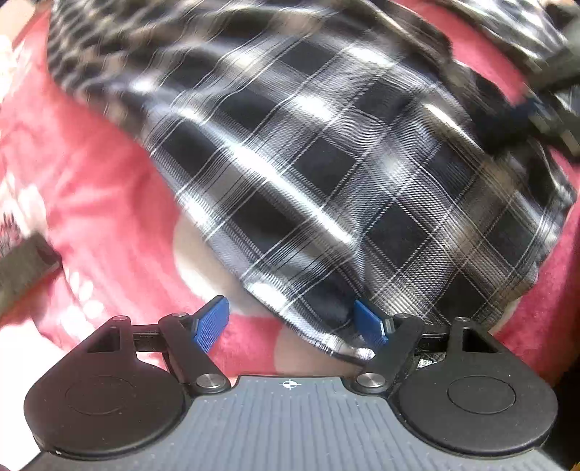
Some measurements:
[request] Estimate how far from the lens the surface at (447, 87) is. Give it in centimeters. Round it. Digits only.
[reply] 15
[request] Estimate the distance that separates the surface at (394, 295) and the surface at (258, 35). Give it in centimeters. Round it. Digits only.
[reply] 20
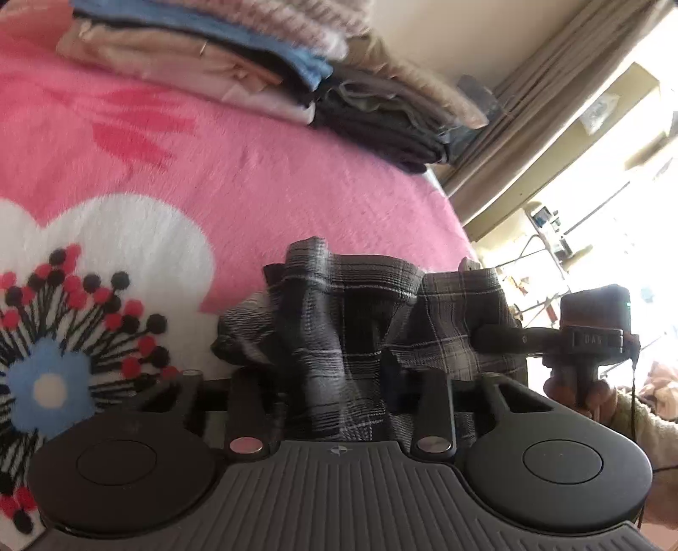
[request] Estimate how far from the lens the surface at (169, 308) is. Give it in centimeters. Round it. Digits only.
[reply] 13
[request] Estimate the distance that separates the surface at (397, 201) and the surface at (429, 265). Give it in centimeters. Round it. Digits only.
[reply] 9
